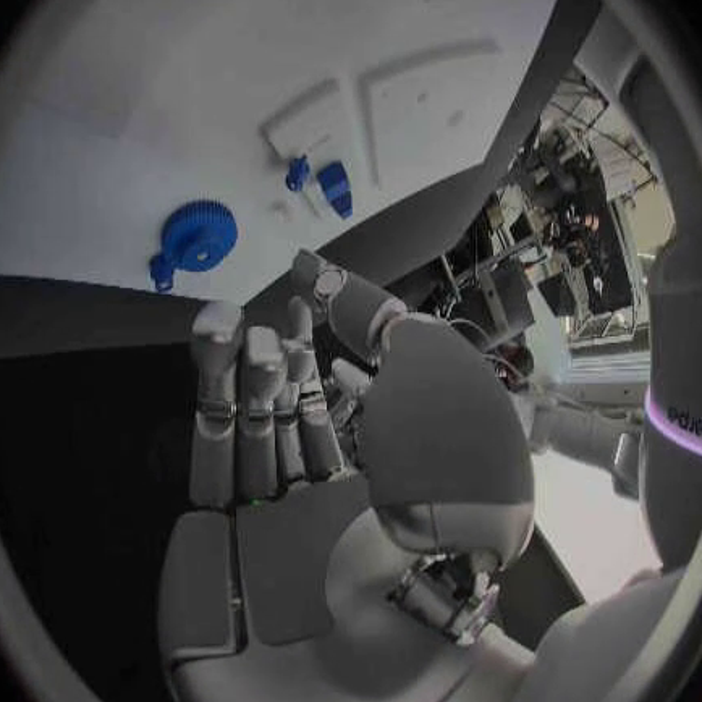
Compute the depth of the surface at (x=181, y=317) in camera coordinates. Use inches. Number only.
9.7
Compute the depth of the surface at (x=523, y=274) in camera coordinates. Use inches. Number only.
41.2
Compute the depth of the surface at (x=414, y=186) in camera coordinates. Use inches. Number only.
9.2
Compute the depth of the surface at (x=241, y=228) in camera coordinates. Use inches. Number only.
6.7
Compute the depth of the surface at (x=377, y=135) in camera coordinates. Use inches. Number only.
5.4
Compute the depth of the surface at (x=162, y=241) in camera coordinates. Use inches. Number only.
4.6
